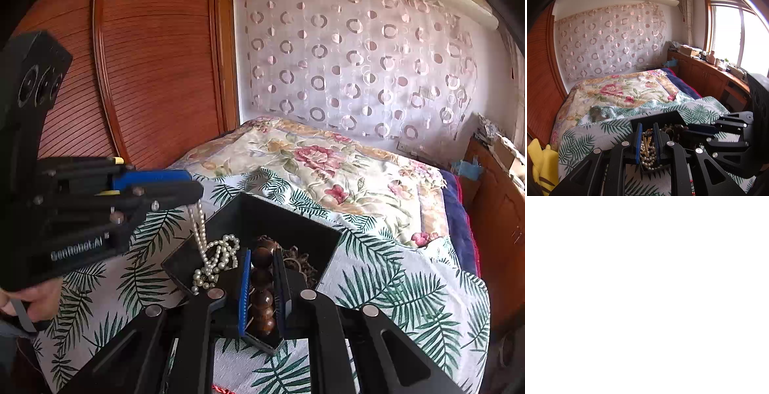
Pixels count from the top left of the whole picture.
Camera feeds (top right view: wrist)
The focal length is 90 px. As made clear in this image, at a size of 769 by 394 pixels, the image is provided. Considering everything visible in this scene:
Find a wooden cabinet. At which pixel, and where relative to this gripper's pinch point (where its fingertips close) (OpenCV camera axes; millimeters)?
(708, 78), offset (930, -403, 1037)

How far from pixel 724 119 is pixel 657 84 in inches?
37.55

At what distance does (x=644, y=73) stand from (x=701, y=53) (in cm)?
122.0

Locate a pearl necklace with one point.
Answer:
(648, 152)

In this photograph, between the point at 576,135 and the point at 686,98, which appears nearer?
the point at 576,135

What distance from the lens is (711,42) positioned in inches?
49.39

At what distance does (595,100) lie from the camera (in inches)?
31.50

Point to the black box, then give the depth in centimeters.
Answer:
(655,119), 23.3 centimeters

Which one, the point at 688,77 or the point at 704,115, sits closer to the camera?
the point at 704,115

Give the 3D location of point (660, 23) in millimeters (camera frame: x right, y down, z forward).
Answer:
(261, -1685, 1428)

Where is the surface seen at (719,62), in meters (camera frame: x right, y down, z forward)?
(1.155, -0.653, 1.063)

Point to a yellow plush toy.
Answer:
[543, 164]

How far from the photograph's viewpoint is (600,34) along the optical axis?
120.9cm

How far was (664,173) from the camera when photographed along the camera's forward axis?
0.16 m

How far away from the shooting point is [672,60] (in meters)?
1.65

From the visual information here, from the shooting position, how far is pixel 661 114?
0.23 meters

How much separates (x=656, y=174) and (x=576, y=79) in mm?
2155

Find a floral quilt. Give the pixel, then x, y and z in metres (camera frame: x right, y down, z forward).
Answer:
[621,92], at (-0.273, -0.107, 0.917)

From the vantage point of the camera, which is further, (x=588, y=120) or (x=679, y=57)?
(x=679, y=57)

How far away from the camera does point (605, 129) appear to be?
0.26 meters

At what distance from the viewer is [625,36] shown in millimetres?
1433

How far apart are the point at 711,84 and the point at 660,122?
133.8 centimetres
